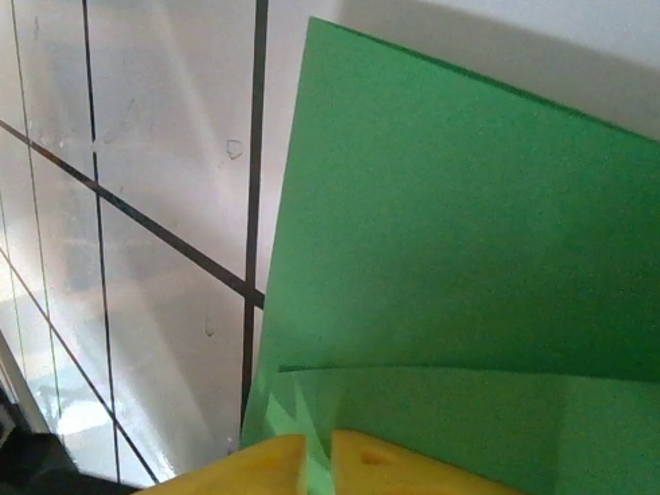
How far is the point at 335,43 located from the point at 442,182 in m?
0.028

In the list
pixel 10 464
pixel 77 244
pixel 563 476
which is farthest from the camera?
pixel 77 244

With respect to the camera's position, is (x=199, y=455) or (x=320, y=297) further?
(x=199, y=455)

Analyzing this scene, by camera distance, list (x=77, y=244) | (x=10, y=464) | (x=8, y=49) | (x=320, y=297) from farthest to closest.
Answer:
1. (x=8, y=49)
2. (x=77, y=244)
3. (x=10, y=464)
4. (x=320, y=297)

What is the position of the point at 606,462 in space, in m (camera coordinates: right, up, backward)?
(0.031, -0.024, -0.060)

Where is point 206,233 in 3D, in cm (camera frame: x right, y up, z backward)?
(-3.0, 0.3, -12.8)

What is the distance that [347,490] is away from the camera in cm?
6.9

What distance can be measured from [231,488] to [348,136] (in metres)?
0.053

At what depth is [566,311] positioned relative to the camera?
61mm

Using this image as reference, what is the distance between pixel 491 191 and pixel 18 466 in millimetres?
141

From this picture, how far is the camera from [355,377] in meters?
0.090

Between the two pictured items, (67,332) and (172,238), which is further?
(67,332)

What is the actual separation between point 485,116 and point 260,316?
0.069 meters

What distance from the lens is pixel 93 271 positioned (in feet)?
0.679

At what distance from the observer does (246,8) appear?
101 mm

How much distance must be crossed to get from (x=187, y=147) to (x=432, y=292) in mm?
79

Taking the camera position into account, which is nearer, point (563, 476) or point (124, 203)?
point (563, 476)

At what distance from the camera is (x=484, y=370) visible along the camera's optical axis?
0.232ft

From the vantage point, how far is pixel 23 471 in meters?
0.135

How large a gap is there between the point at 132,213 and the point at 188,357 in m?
0.049

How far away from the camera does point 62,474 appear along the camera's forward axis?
4.26 inches

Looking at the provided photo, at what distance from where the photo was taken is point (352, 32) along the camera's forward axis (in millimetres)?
78

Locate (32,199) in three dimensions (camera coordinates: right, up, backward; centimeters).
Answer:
(-15.4, 2.5, -26.8)
